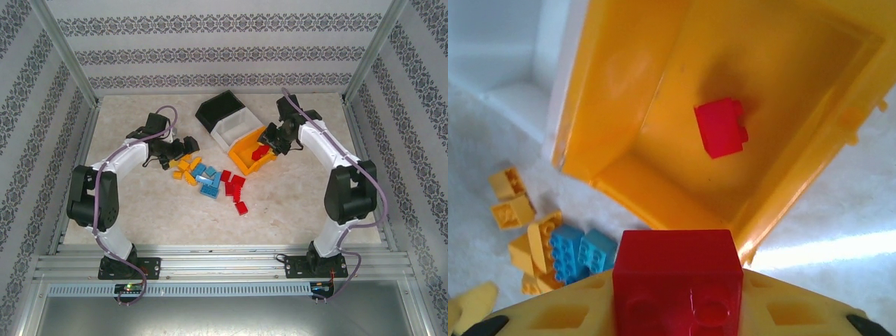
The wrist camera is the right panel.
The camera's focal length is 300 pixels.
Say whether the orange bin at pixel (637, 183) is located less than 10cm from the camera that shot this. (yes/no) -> No
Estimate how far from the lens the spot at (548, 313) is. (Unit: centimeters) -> 6.8cm
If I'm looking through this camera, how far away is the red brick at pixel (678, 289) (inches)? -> 2.8in
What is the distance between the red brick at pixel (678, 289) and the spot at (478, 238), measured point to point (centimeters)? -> 48.4cm
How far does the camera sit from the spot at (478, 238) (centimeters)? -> 44.9cm
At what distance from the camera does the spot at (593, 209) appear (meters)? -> 0.300m
